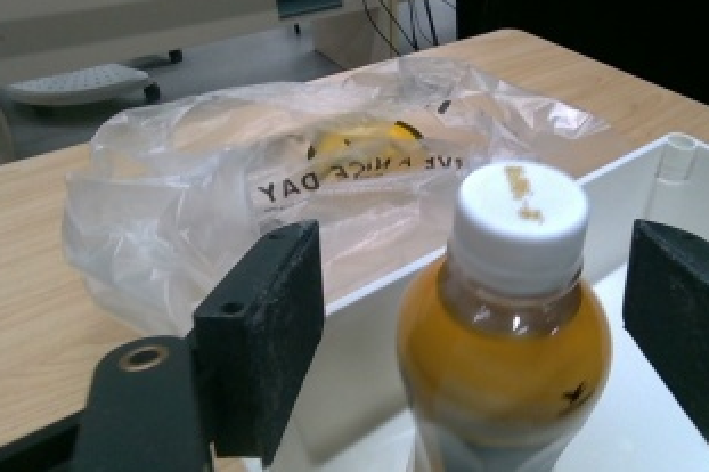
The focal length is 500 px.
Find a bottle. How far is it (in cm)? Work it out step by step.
Pixel: (504, 329)
Opposite edges: (397, 330), (607, 330)
Size in the image = 607 - 397 = 210 px
Real size: about 4.5 cm
Distance = focal length * real size / size in the image = 500 * 4.5 / 210 = 10.7 cm
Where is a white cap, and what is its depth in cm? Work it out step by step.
Pixel: (516, 238)
Opposite edges: (455, 219), (583, 237)
Size in the image = sqrt((583 - 455)^2 + (237 - 219)^2) = 129 px
Real size: about 2.7 cm
Distance = focal length * real size / size in the image = 500 * 2.7 / 129 = 10.5 cm
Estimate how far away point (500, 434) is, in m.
0.116
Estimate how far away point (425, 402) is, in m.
0.123
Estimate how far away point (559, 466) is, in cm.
22.8
